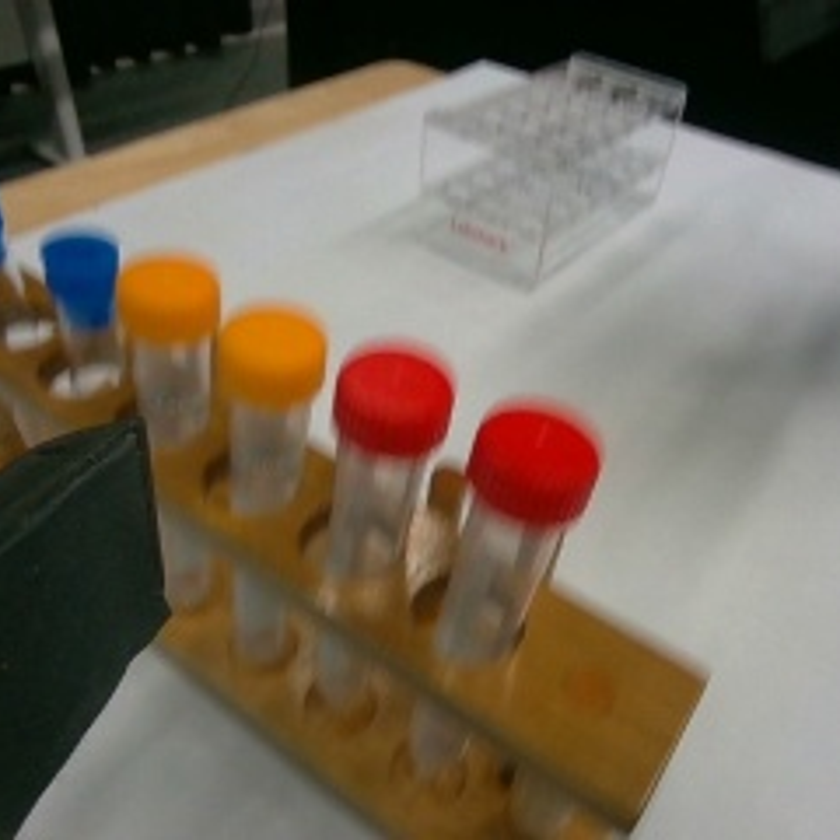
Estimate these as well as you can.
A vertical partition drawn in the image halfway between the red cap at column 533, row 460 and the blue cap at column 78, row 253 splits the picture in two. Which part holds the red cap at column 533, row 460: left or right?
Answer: Right
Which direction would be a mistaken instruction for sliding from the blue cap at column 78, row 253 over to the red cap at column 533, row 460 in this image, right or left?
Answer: Left
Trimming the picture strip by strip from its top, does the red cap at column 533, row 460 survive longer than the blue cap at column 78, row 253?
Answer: Yes
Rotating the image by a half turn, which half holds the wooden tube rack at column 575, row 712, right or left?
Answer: Left
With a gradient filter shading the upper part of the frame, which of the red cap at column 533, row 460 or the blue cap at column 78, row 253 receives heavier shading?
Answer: The blue cap
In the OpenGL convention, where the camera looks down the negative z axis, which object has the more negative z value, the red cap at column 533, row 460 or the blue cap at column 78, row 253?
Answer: The blue cap
